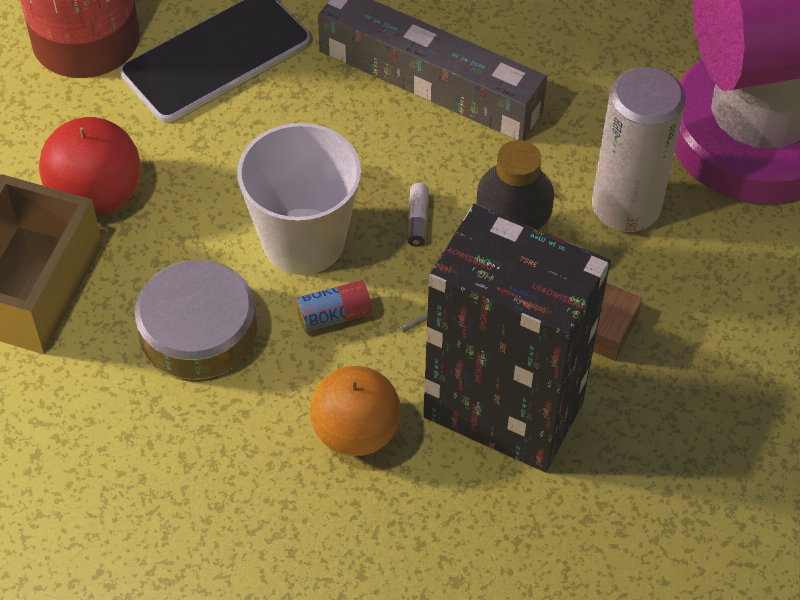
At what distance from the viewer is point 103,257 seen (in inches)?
50.36

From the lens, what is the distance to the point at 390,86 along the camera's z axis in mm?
1375

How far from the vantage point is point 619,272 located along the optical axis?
1276 mm

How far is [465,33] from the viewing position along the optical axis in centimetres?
140.8

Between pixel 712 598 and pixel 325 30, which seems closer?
pixel 712 598

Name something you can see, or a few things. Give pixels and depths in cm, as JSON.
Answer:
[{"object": "box", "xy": [511, 335], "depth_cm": 106.6}]

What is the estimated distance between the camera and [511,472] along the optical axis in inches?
46.51

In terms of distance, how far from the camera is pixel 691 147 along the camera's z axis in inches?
51.30

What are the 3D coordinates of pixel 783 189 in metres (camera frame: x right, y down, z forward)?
(0.289, -0.083, 1.295)

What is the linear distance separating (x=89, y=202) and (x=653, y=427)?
434mm

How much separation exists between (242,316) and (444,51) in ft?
0.926

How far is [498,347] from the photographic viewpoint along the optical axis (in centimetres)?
108.5

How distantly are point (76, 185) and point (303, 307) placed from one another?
19.0 cm

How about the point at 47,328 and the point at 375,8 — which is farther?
the point at 375,8

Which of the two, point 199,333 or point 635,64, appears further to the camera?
point 635,64

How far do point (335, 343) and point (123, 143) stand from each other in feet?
0.711

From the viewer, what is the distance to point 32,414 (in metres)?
1.203

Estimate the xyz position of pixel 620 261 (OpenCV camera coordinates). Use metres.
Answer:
(0.165, -0.029, 1.281)
